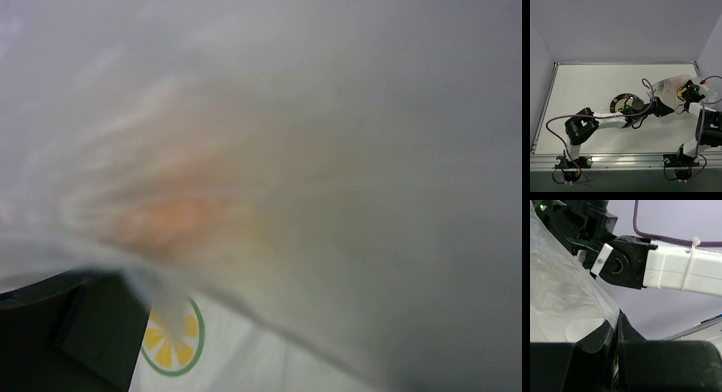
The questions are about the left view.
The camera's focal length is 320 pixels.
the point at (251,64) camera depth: 9.5 in
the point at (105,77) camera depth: 11.6 in
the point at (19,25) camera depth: 12.9 in
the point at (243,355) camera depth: 8.1 in
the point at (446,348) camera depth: 3.0 in
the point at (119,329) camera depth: 4.1 in
